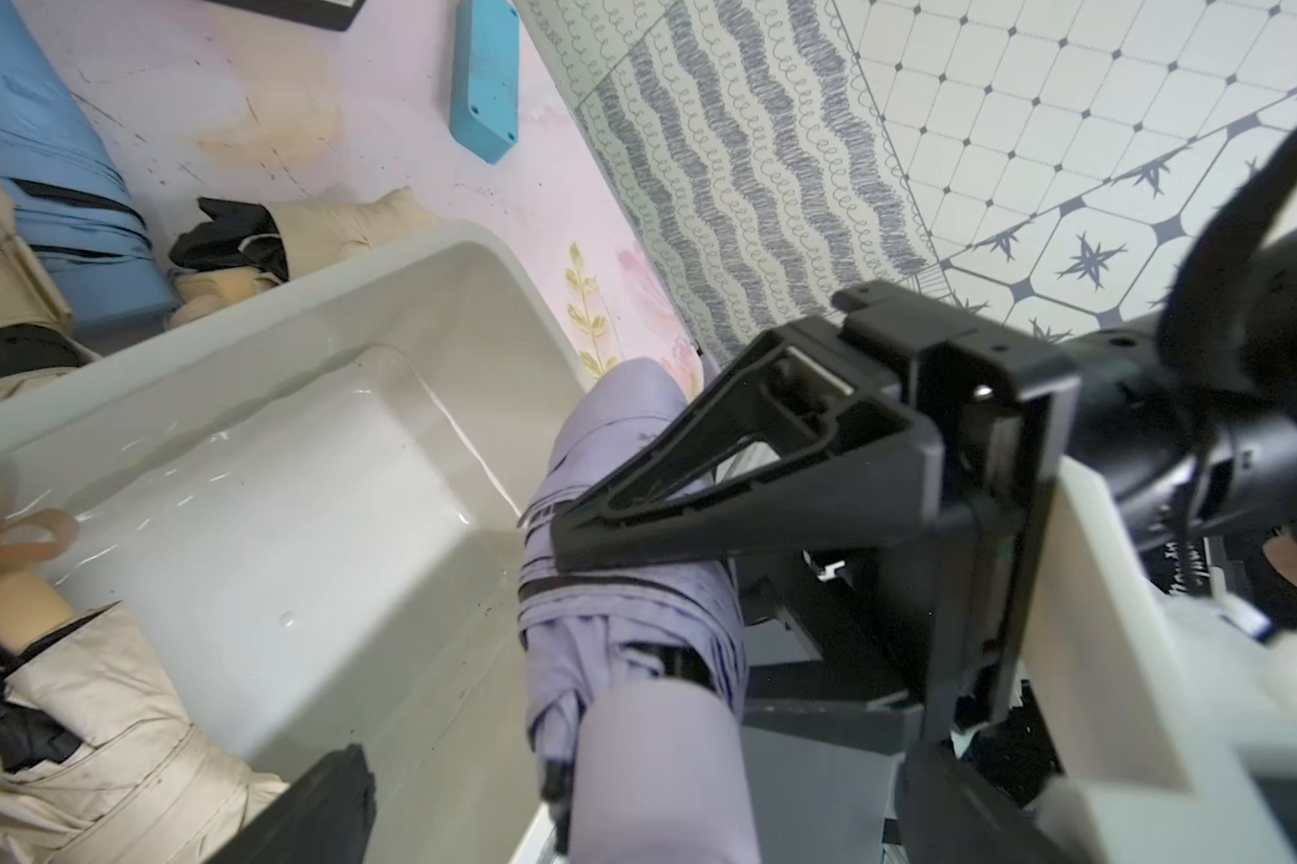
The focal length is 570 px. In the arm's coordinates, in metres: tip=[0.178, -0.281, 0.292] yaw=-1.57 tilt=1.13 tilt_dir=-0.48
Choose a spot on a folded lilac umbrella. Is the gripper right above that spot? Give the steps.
Folded lilac umbrella: at (631, 635)
Going straight down, the gripper lands at: (635, 782)
Gap right in the picture ≈ 0.005 m
Gap up in the picture ≈ 0.024 m
Picture right, in the arm's axes = (cos(yaw), sin(yaw)) = (cos(-1.57), sin(-1.57)) = (0.001, -1.000)
Picture up, in the arm's axes = (-sin(yaw), cos(yaw)) = (1.000, 0.001)
Move = gap right · picture right + gap up · picture up = 0.005 · (0.001, -1.000) + 0.024 · (1.000, 0.001) = (0.024, -0.005) m
Goal = tip + move = (0.178, -0.281) + (0.024, -0.005) = (0.202, -0.286) m
Distance to move = √(0.024² + (-0.005)²) = 0.025 m
Lined up (within 0.02 m)? 0.025 ≥ 0.02, so no
